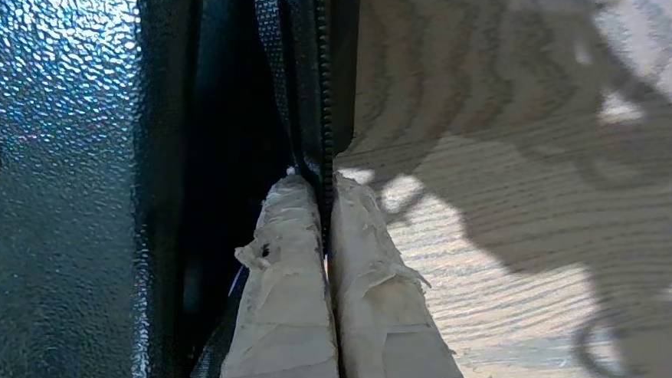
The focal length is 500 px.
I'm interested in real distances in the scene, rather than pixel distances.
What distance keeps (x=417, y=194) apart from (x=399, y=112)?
1.77 inches

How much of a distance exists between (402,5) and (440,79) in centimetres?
3.7

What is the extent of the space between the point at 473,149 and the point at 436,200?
32 millimetres

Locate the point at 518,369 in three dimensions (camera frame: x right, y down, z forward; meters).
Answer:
(0.113, 0.113, 0.312)

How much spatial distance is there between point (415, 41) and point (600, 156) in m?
0.106

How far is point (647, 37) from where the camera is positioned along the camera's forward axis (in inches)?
8.93

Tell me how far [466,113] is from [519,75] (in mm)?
27

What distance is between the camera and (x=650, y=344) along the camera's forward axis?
300 millimetres

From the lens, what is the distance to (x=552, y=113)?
0.240m

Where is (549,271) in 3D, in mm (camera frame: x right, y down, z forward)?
(115, 46, 279)

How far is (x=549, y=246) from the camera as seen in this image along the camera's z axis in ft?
0.892

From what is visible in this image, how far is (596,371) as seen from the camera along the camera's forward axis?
0.311m

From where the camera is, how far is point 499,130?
24.4cm

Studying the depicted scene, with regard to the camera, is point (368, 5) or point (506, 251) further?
point (506, 251)

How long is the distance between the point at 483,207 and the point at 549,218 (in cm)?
3.5

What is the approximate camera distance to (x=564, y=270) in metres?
0.278

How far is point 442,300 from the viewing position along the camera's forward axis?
11.36 inches

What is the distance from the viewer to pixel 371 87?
23.4cm

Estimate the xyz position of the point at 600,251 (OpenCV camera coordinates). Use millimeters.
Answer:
(138, 34, 273)
